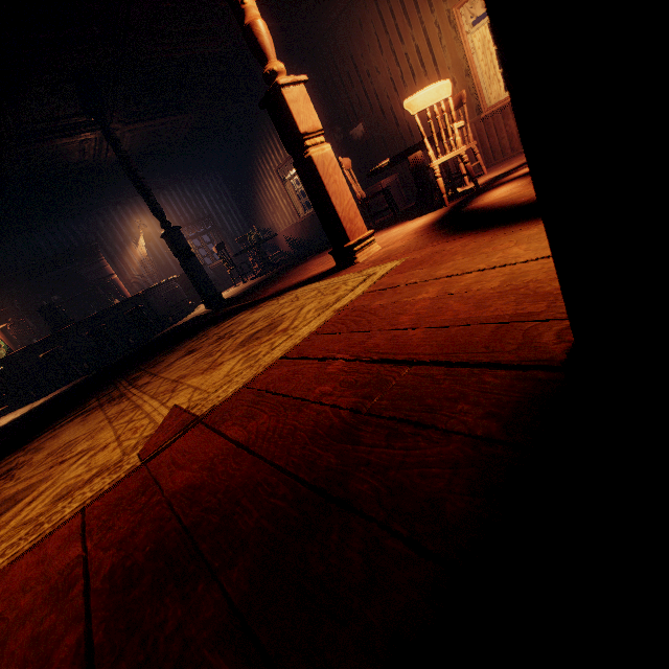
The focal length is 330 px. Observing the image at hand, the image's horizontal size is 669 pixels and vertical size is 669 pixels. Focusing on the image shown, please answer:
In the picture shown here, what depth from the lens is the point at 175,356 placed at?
121 inches

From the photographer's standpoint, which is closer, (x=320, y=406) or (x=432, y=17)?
(x=320, y=406)

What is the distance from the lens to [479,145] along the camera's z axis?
6102mm

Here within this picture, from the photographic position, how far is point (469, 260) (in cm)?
169

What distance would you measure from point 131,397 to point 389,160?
3900mm

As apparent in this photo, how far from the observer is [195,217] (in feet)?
38.2

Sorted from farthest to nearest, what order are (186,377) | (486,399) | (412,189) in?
1. (412,189)
2. (186,377)
3. (486,399)

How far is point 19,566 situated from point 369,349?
1320mm

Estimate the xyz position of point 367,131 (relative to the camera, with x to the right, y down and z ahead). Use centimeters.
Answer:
(73, -452, 743)

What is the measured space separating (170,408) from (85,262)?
10.1 meters

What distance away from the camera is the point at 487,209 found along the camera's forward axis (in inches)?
105

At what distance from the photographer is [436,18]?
219 inches

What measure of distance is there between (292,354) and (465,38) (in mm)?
6543

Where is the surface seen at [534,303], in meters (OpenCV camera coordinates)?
(0.61, -0.09, 1.02)

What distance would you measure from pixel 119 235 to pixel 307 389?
11558 millimetres

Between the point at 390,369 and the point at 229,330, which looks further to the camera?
the point at 229,330

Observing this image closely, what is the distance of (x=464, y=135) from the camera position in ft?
16.7

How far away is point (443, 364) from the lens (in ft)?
3.12

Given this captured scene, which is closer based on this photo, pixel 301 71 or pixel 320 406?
pixel 320 406

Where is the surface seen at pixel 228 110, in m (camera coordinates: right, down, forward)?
(-2.70, -5.71, 8.52)

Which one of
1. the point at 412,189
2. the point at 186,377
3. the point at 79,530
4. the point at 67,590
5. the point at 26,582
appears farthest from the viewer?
the point at 412,189

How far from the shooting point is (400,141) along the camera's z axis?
7070mm

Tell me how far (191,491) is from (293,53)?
9346 millimetres
